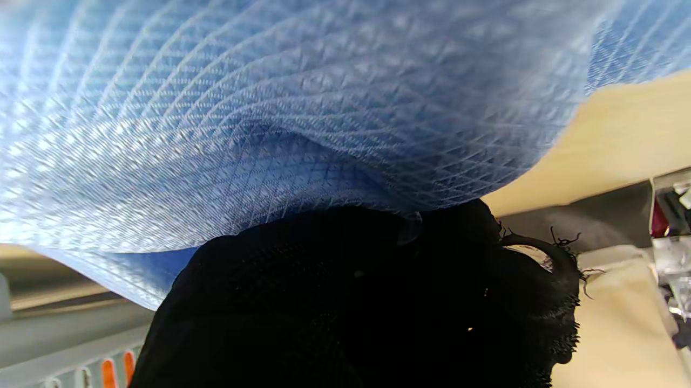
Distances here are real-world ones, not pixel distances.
> So how far is pixel [560, 216] from pixel [28, 276]? A rough figure will do. Reply in plain English.
I get 69 centimeters.
> Which is at a greater distance from the camera, pixel [125, 346] or pixel [264, 215]? Reply in plain English.
Pixel [125, 346] is further away.
> Please report the distance between the lens and pixel [108, 372]. A rough figure will do. Reply in plain English.
22 centimeters, roughly.
